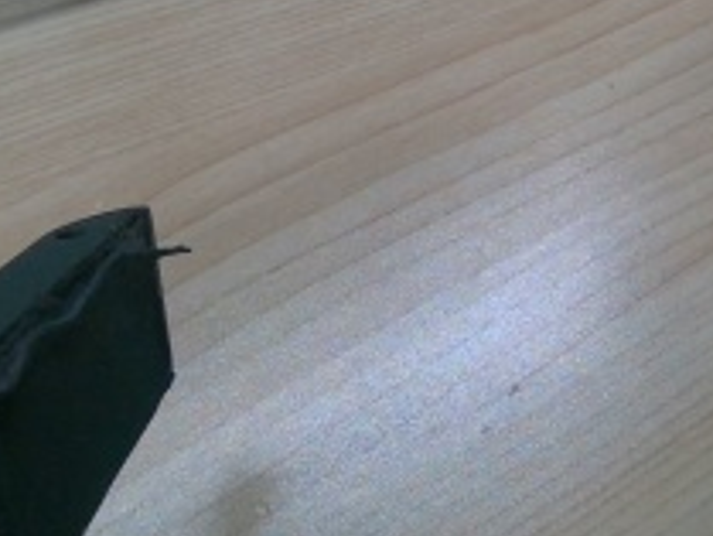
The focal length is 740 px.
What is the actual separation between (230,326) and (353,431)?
0.105 feet

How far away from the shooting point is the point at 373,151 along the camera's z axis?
0.17m

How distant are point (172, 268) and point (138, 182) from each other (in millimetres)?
23

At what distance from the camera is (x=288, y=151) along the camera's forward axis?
0.553 ft

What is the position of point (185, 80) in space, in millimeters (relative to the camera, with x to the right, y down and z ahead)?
(-40, -44, 179)

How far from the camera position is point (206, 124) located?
172 mm

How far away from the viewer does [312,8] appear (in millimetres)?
191

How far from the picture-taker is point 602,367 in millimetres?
141

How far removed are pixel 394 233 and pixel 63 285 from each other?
0.09m

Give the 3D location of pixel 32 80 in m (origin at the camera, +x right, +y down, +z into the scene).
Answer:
(-0.074, -0.044, 0.180)

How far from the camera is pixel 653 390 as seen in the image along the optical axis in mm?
139

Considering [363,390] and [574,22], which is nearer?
[363,390]

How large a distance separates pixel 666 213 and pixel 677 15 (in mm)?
67

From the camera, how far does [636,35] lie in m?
0.19

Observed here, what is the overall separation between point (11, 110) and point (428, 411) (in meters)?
0.12

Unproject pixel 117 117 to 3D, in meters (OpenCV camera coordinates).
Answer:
(-0.053, -0.034, 0.174)

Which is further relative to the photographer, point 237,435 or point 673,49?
point 673,49

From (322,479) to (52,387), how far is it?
0.07 meters

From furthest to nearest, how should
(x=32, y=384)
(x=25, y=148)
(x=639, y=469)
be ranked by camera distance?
(x=25, y=148) → (x=639, y=469) → (x=32, y=384)

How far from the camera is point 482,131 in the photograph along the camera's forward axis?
0.17 meters

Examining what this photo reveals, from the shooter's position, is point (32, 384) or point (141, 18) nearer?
point (32, 384)

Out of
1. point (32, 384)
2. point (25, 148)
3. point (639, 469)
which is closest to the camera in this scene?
point (32, 384)

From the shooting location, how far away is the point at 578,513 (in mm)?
128
